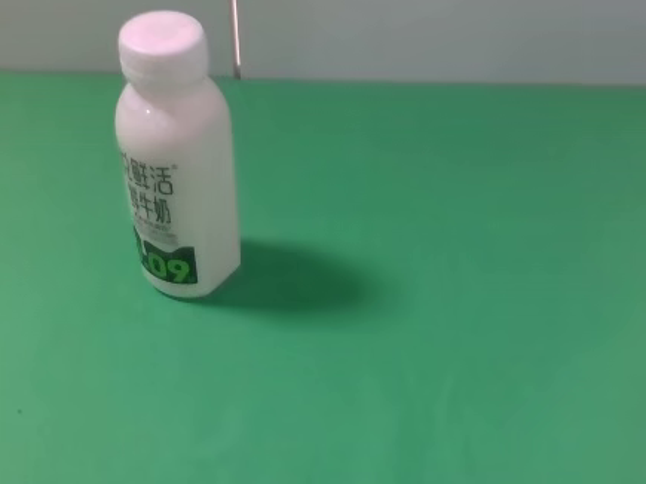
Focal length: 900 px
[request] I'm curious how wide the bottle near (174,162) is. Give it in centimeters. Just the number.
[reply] 5.5
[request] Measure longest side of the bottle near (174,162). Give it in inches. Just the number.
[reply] 6.1
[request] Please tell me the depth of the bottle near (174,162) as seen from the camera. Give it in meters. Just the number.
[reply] 0.435
